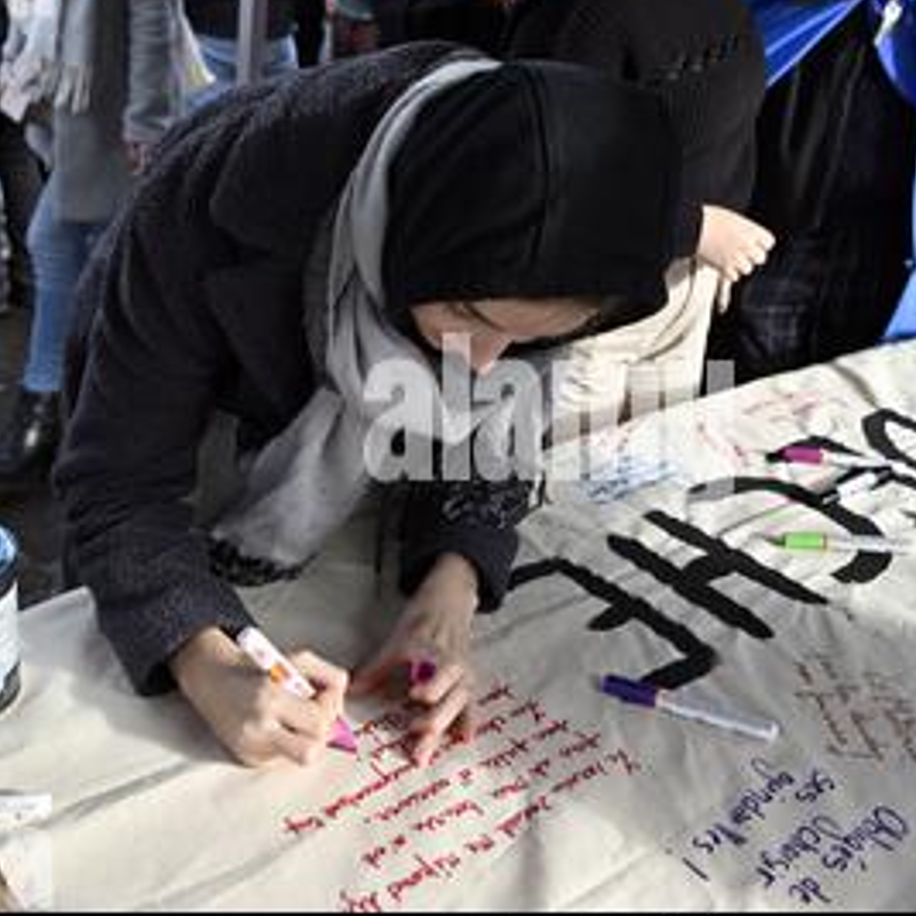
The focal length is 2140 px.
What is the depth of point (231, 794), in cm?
140.6
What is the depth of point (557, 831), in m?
1.405
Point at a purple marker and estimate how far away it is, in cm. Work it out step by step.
Pixel: (687, 708)
Edge pixels: (602, 684), (777, 735)
Size in the image = sqrt((777 - 602)^2 + (735 - 684)^2) = 182 px
Real size ≈ 13.1 cm
Distance = focal length * real size / size in the image = 2140 * 13.1 / 182 = 154.0 cm
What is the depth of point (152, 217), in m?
1.478
